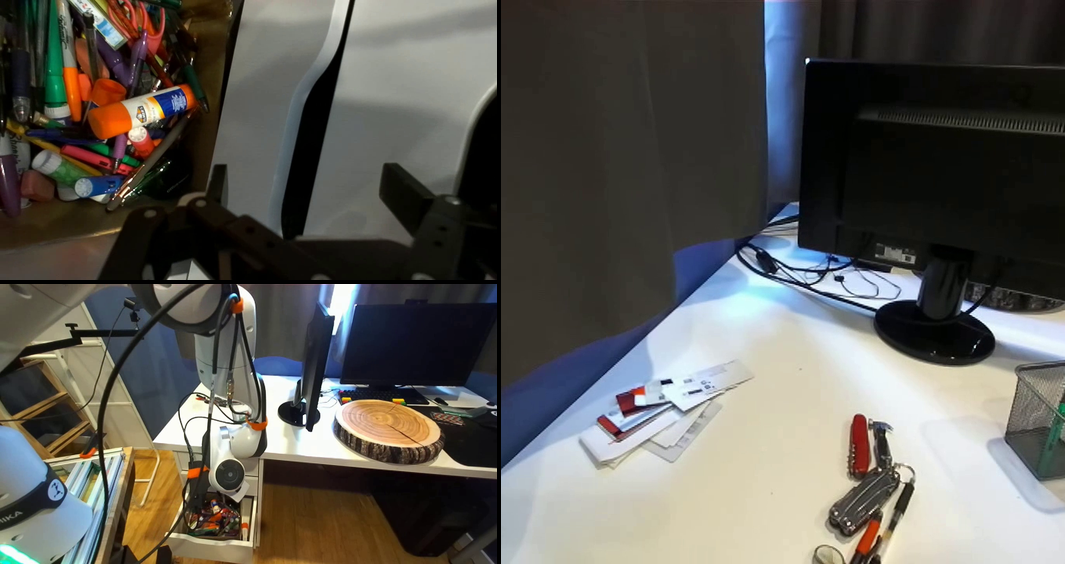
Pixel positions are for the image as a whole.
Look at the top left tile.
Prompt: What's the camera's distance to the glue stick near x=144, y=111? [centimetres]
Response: 25.8 centimetres.

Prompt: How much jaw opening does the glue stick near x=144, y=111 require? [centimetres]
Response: 2.7 centimetres.

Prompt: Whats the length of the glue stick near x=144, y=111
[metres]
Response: 0.101 metres.

